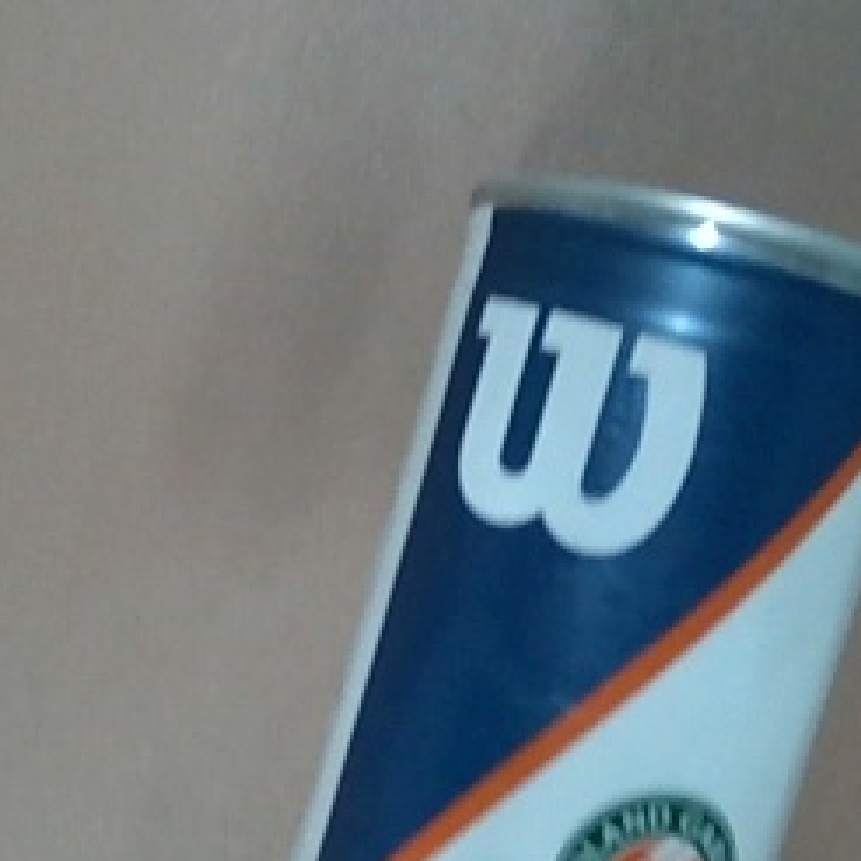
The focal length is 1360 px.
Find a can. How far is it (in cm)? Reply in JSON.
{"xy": [677, 379], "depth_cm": 18.1}
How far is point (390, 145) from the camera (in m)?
0.254
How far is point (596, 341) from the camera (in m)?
0.184
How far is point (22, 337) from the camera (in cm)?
26.0
